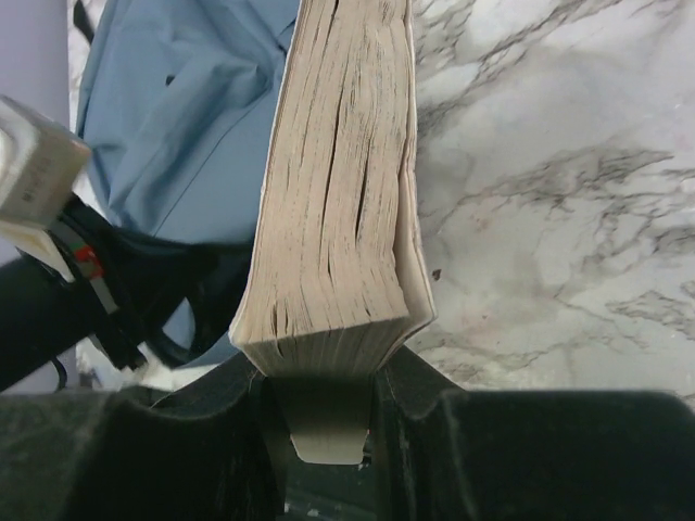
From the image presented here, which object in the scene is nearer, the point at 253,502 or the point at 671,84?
the point at 253,502

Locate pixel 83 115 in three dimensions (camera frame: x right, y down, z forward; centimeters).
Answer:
(-31.9, -17.7, 50.1)

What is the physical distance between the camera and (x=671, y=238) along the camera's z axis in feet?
0.84

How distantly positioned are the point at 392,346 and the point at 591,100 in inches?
10.63

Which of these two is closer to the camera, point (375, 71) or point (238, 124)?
point (375, 71)

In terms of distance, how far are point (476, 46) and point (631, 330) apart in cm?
23.2

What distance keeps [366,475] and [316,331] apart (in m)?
0.35

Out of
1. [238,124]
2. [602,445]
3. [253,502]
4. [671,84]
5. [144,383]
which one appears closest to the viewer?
[602,445]

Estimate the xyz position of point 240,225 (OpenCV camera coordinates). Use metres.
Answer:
(-0.095, -0.033, 0.366)

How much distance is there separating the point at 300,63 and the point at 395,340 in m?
0.08

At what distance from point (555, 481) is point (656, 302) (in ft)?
0.96

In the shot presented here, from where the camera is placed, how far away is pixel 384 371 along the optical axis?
0.294 feet

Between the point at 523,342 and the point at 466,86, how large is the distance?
19.9 cm

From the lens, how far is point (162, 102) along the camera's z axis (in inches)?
14.37

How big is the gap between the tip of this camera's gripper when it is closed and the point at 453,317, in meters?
0.21

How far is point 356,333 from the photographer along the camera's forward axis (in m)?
0.09

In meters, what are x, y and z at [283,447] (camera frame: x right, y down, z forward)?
(-0.016, 0.044, 0.102)

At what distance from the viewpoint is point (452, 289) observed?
336 millimetres

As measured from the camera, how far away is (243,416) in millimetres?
68

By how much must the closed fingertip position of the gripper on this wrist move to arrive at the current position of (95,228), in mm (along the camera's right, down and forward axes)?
(-129, -38, 73)

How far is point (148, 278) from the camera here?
0.27 meters

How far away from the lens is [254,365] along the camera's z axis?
9.3 centimetres

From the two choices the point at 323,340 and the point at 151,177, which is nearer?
the point at 323,340

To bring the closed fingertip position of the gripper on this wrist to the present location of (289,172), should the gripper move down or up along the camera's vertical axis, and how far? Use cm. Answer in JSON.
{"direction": "up", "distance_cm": 4.1}

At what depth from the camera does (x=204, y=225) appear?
1.281 ft

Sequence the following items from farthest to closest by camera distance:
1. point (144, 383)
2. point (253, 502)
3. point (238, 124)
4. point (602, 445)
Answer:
point (144, 383) > point (238, 124) > point (253, 502) > point (602, 445)

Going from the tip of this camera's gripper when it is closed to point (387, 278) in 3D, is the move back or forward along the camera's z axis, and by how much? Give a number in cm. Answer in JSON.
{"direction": "back", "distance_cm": 5.7}
